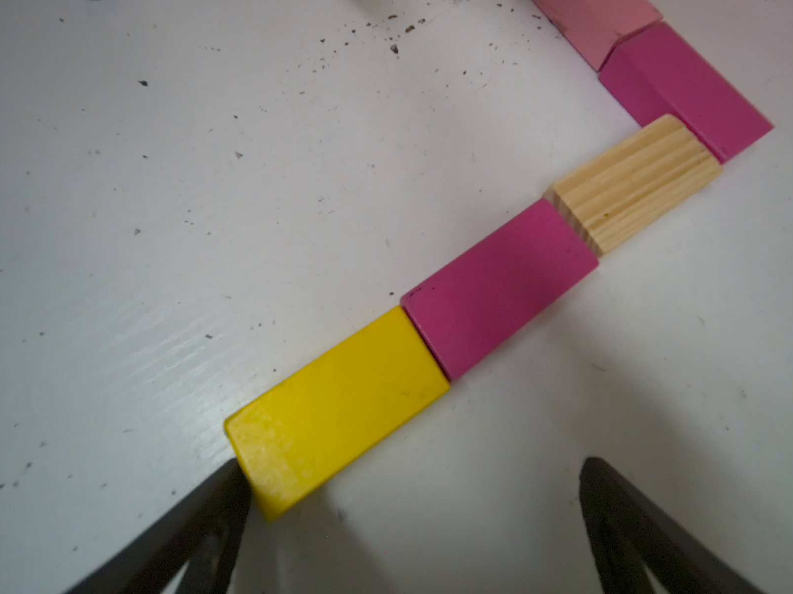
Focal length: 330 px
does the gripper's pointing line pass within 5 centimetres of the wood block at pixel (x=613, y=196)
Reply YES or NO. NO.
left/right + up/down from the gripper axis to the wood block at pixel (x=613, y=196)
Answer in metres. 0.071 metres right, 0.063 metres up.
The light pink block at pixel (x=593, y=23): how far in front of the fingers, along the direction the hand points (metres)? 0.117 metres.
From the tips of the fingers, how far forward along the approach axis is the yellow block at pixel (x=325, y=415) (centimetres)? 0.7 centimetres.
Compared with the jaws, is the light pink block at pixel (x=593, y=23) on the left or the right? Right.
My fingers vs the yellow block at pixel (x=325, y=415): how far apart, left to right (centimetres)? 2.5 centimetres left.
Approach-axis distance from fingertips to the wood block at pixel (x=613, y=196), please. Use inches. 2.3 inches.
